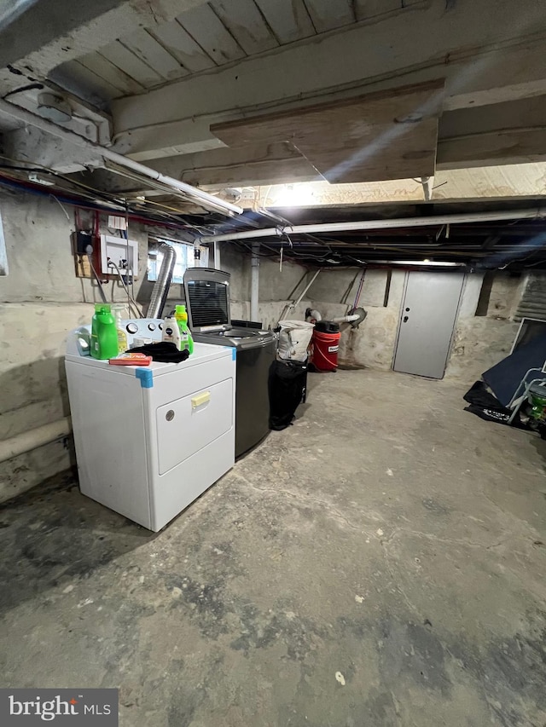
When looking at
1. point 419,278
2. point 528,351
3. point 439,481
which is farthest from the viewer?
point 419,278

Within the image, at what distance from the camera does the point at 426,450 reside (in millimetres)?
2596

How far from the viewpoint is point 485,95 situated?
780mm

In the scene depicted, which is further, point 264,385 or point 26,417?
point 264,385

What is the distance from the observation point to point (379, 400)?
374 cm

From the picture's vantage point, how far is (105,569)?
1379 millimetres

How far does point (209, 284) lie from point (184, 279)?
0.30 m

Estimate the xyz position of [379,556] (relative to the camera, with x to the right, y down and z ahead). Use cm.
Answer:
(57, 103, 153)

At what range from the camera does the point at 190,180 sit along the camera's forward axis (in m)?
1.61

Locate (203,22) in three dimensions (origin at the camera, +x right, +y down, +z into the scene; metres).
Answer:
(-0.19, -0.91, 0.77)

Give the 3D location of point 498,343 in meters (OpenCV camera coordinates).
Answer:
(3.33, -0.29, 4.22)

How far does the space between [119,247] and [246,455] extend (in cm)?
190

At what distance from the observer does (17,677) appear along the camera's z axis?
0.99m

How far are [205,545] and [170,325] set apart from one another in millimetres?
1235

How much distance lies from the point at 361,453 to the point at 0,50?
9.14ft

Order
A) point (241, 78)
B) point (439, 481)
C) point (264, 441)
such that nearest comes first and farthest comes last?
point (241, 78) < point (439, 481) < point (264, 441)

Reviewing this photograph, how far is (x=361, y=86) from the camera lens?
0.81 m

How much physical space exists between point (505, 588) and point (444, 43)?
7.00 ft

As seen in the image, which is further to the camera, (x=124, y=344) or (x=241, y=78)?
(x=124, y=344)

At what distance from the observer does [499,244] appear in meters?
2.93

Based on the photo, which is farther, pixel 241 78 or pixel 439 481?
pixel 439 481

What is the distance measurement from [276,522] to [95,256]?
7.11 feet

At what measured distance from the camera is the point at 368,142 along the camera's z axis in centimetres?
104
